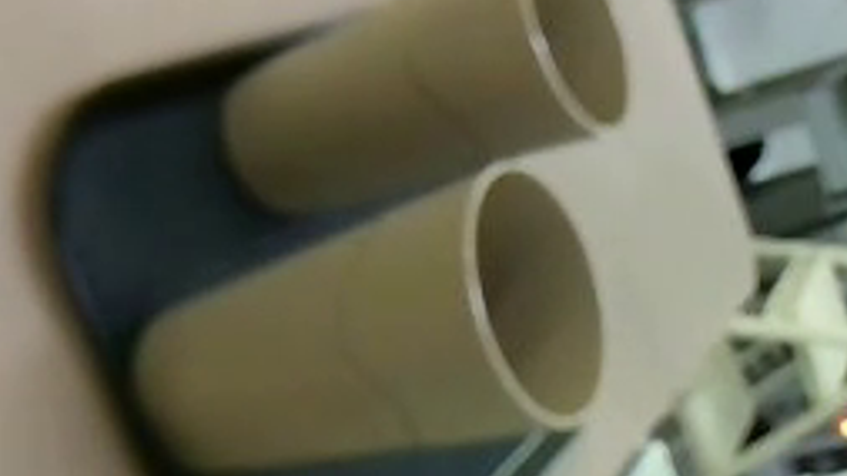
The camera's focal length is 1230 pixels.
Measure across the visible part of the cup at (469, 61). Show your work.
True size ≈ 16.8 cm
Opposite edges: (226, 143), (610, 15)
Size in the image = √((610 - 226)² + (143 - 15)²) = 405 px
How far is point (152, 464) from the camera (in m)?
0.422
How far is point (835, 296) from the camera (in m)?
2.215
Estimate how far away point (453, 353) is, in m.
0.356
